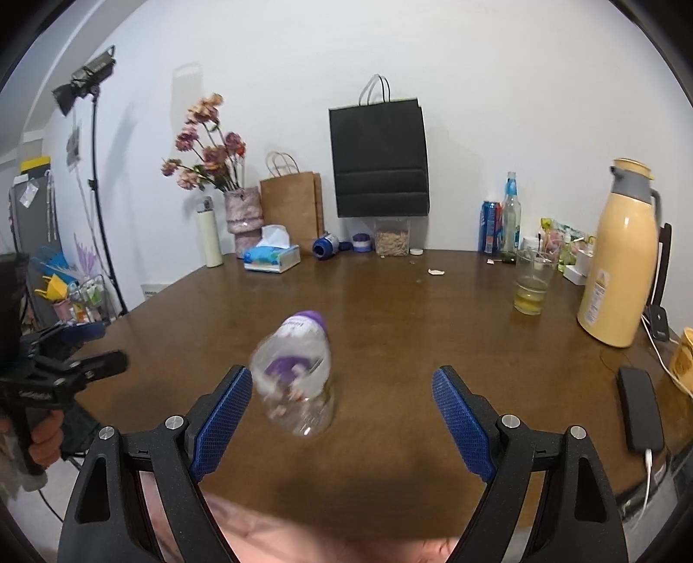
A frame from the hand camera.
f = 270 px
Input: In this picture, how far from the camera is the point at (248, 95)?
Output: 71 centimeters
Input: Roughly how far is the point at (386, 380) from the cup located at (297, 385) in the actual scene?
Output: 15 centimeters
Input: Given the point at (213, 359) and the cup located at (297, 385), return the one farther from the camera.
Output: the point at (213, 359)
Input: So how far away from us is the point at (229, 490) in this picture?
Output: 18 centimeters
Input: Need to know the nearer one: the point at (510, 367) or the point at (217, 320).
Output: the point at (510, 367)
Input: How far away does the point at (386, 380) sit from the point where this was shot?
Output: 31 centimeters
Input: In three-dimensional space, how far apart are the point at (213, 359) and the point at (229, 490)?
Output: 22 centimeters
